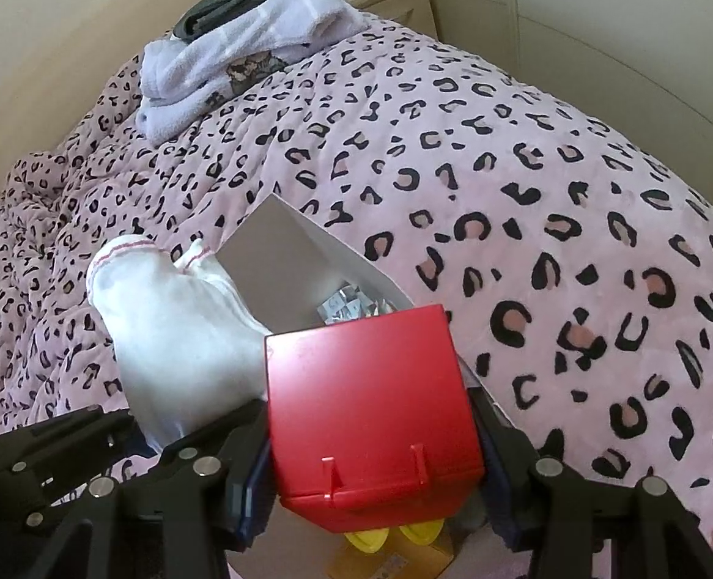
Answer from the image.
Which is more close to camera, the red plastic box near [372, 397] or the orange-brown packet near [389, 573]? red plastic box
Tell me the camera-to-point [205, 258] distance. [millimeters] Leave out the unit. 168
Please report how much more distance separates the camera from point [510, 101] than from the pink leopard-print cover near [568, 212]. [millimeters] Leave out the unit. 114
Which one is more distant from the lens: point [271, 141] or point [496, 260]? point [271, 141]
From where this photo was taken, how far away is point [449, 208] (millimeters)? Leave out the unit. 359
